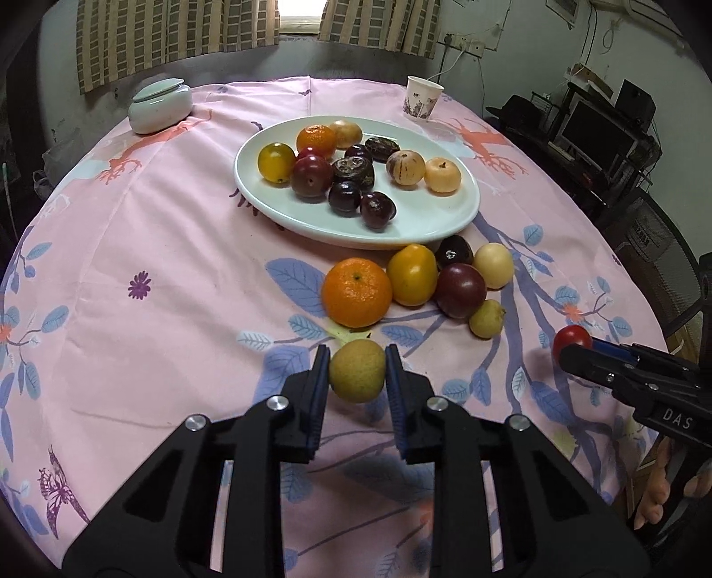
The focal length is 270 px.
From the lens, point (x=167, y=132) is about 340 millimetres away.
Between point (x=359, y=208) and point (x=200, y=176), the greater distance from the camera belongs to point (x=200, y=176).
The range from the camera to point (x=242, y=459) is 55 millimetres.
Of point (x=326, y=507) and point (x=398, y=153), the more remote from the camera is point (x=398, y=153).
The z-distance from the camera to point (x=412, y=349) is 175 millimetres.
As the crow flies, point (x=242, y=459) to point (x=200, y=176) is 307 millimetres.
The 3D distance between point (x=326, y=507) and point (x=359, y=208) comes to 215 millimetres.
